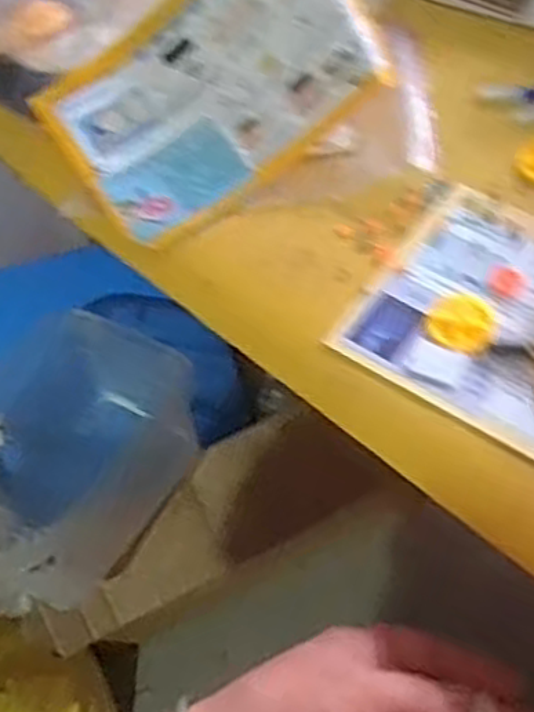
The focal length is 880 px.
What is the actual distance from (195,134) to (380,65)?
0.401 ft

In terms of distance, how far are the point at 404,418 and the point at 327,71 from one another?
226mm

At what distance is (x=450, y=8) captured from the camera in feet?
2.014

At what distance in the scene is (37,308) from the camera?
0.913 m

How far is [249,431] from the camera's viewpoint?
906 mm

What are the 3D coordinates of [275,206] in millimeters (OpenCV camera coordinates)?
(5, -91, 531)

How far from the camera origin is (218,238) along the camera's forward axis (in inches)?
20.88

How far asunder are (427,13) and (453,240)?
0.205 m

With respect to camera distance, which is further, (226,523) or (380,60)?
(226,523)

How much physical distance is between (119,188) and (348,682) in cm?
31.1

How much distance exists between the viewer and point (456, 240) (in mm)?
502

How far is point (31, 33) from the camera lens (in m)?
0.632

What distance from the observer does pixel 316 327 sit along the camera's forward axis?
484 millimetres

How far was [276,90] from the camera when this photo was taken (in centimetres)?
54.1

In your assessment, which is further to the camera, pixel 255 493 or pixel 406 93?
pixel 255 493

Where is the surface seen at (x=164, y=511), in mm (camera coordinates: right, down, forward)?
(-97, 149, 869)

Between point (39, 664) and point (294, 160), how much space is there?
27.14 inches

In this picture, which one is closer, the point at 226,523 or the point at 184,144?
the point at 184,144

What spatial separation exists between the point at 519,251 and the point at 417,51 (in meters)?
0.175

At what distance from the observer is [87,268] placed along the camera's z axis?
3.007ft

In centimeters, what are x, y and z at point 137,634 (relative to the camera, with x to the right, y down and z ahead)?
(-16.0, 34.6, 113.2)
